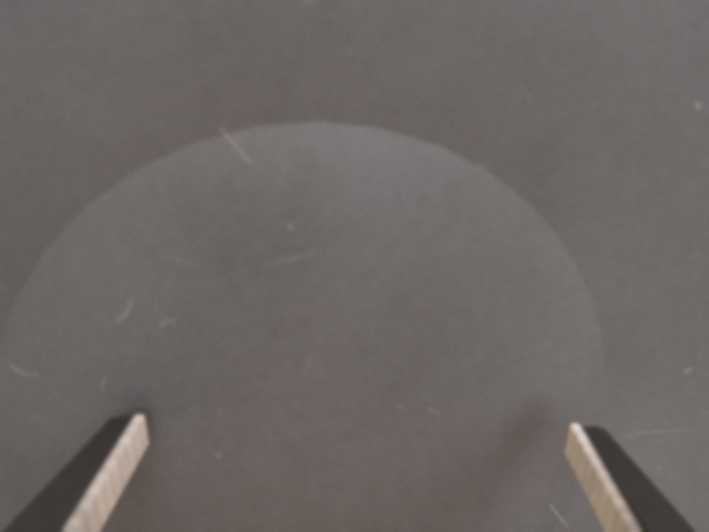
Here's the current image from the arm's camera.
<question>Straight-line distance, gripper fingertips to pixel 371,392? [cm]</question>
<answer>0.9 centimetres</answer>
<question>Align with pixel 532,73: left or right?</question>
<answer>right</answer>
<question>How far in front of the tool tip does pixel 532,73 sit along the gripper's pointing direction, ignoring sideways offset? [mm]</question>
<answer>10 millimetres</answer>
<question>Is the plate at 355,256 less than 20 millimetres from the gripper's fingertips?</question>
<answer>no</answer>
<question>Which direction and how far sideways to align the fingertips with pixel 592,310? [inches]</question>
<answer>right 1.7 inches</answer>
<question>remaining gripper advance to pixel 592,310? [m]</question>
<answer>0.015 metres</answer>
